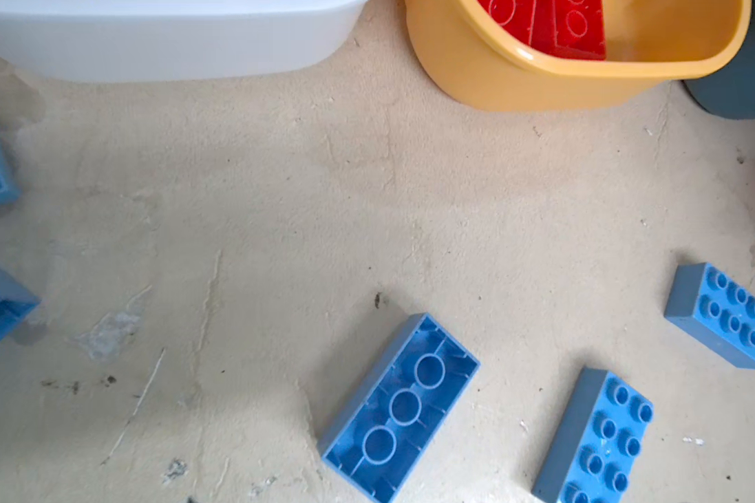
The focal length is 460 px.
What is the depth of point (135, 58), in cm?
14.8
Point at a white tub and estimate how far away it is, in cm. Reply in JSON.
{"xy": [290, 31], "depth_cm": 14.9}
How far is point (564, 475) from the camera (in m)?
0.20
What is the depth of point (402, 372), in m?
0.19
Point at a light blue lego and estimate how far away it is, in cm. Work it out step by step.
Position in the image: (373, 444)
Edge pixels: (362, 381), (436, 432)
Apparent size = sqrt((436 - 362)^2 + (432 - 381)^2) = 90 px
Physical size ≈ 3.4 cm
Depth = focal length * physical size / apparent size = 460 * 3.4 / 90 = 17.4 cm
